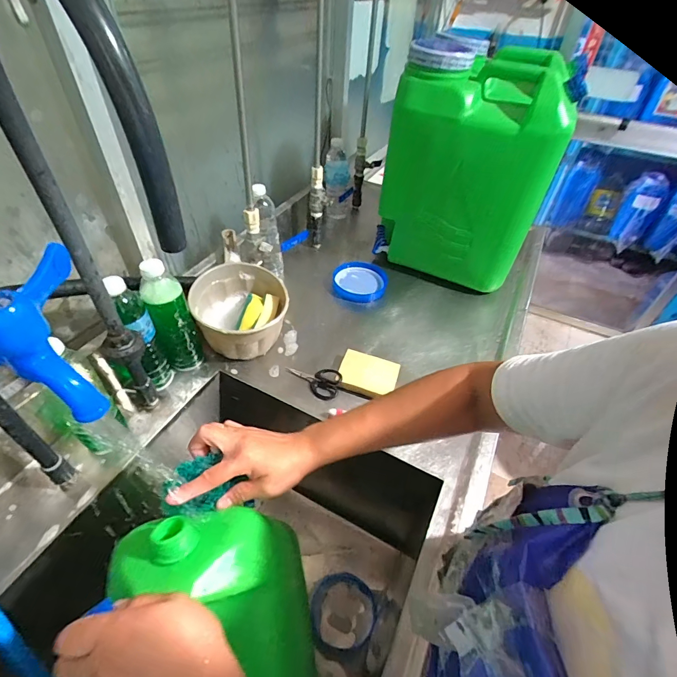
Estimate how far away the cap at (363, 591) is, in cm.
72.4
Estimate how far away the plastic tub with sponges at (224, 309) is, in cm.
69.9
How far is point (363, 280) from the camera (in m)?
0.860
